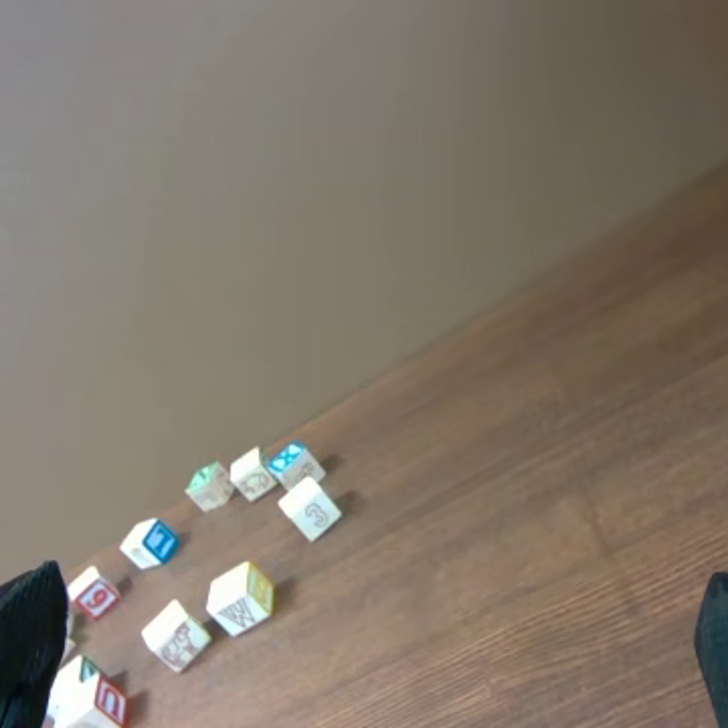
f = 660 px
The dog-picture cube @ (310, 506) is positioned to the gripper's left.
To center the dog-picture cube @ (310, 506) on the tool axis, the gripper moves 2.1 inches to the left and 8.6 inches down.
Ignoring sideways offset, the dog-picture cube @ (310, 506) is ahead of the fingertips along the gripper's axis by 12.4 inches.
